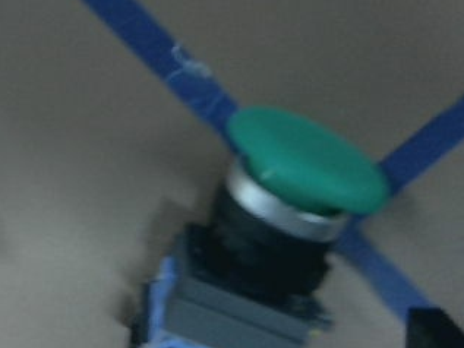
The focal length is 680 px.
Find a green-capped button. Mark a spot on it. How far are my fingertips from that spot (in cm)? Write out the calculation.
Where the fingertips would meet: pixel (192, 327), depth ≈ 16.0 cm
Green-capped button: pixel (303, 163), depth ≈ 14.3 cm
Ahead = object depth - fingertip depth = 14.3 - 16.0 = -1.7 cm
Right of the fingertips ≈ 2.2 cm
Down from the fingertips ≈ -4.1 cm
Total distance = √(ahead² + right² + down²) = √((-1.7)² + 2.2² + (-4.1)²) = 5.0 cm
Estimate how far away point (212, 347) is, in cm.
15.8
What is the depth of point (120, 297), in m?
0.191
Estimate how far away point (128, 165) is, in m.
0.182
